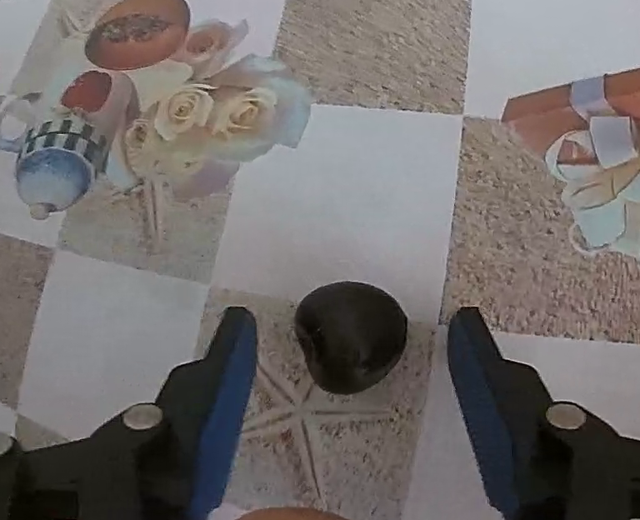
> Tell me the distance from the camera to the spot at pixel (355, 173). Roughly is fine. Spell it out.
One hundred forty-six millimetres.
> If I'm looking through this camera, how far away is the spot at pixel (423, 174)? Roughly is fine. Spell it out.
One hundred forty-one millimetres.
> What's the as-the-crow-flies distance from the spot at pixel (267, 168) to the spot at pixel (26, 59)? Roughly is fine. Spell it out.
One hundred forty-five millimetres.
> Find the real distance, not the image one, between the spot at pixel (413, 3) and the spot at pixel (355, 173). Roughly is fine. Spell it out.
Sixty-four millimetres.
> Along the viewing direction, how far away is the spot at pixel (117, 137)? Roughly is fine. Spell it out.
One hundred seventy millimetres.
